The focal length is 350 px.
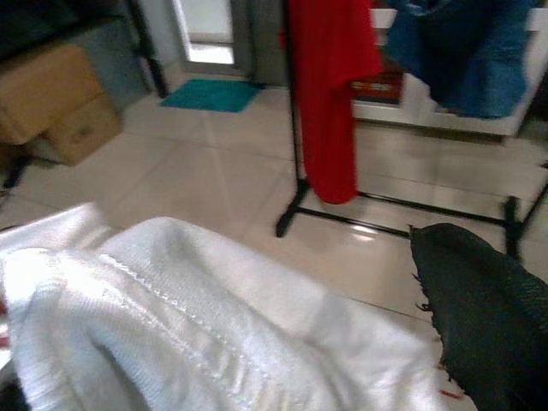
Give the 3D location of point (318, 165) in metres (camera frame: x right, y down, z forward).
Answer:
(0.119, -0.097, 0.933)

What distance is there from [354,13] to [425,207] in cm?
64.1

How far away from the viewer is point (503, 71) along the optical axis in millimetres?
589

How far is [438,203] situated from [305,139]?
47.2cm

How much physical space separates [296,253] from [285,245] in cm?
4.5

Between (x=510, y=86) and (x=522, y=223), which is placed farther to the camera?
(x=522, y=223)

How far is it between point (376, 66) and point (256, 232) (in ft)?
1.957

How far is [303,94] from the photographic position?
0.878m

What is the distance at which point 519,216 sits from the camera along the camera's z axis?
1.002 meters

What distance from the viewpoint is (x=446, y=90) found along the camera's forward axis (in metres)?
0.749

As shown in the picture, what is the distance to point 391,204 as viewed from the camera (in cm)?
108.3

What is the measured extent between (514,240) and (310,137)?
60.4cm

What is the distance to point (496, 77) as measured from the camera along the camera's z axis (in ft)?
1.967

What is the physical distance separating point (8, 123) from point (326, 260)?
1.168m

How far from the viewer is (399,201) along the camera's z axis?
3.503ft

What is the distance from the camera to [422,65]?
0.769 m

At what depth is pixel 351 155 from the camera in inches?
33.89

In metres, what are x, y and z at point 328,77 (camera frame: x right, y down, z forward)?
(0.115, -0.267, 0.741)

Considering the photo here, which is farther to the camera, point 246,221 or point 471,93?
point 246,221

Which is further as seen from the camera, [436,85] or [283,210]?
[283,210]

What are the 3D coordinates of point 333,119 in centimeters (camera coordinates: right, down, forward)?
(13.5, -19.0, 79.7)
